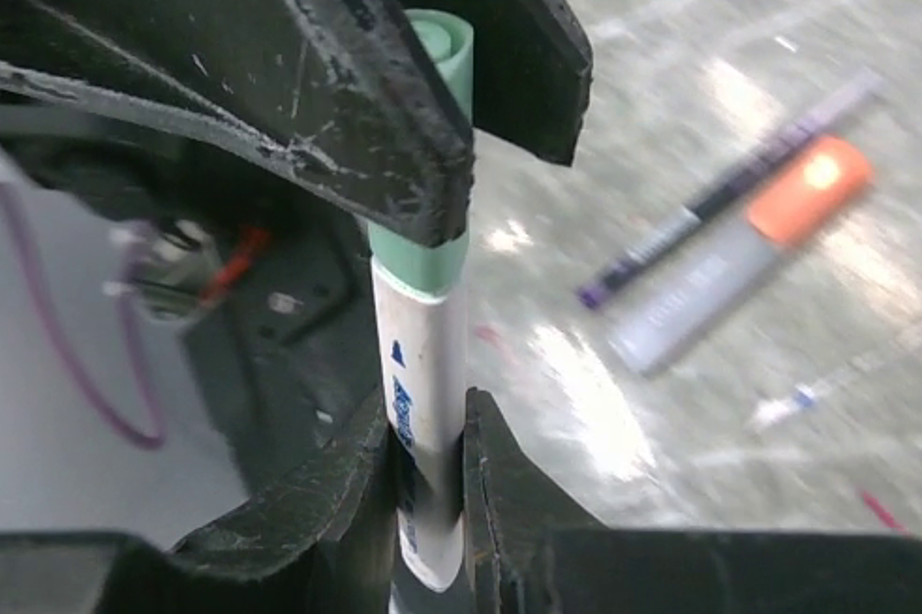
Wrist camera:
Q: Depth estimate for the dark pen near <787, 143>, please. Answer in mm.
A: 289 millimeters.
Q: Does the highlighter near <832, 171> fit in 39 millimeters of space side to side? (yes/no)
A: yes
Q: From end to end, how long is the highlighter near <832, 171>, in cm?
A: Roughly 11.7 centimeters at its longest.
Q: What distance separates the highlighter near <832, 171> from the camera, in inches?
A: About 10.7 inches.
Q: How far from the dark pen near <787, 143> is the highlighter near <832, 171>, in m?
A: ~0.024 meters
